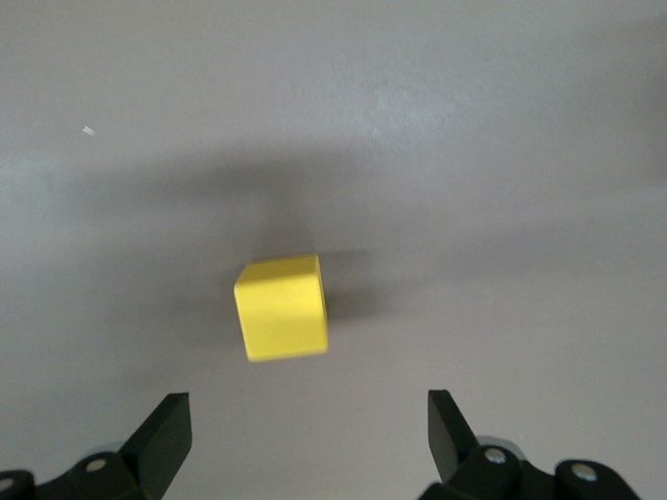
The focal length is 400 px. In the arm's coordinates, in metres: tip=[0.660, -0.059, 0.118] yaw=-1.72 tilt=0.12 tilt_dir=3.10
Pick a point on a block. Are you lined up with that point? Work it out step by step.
Block: at (282, 306)
Going straight down, the gripper lands at: (314, 322)
Offset right in the image ≈ -0.019 m
Offset up in the image ≈ 0.010 m
Image right, in the arm's axes = (cos(yaw), sin(yaw)) = (cos(-1.72), sin(-1.72)) = (-0.149, -0.989)
Image up, in the arm's axes = (-sin(yaw), cos(yaw)) = (0.989, -0.149)
Move = offset right × image right + offset up × image up = -0.019 × (-0.149, -0.989) + 0.010 × (0.989, -0.149) = (0.013, 0.017) m
New position = tip + move = (0.660, -0.059) + (0.013, 0.017) = (0.673, -0.042) m
Distance to move = √(0.013² + 0.017²) = 0.021 m
Lined up (within 0.02 m)? 0.021 ≥ 0.02, so no
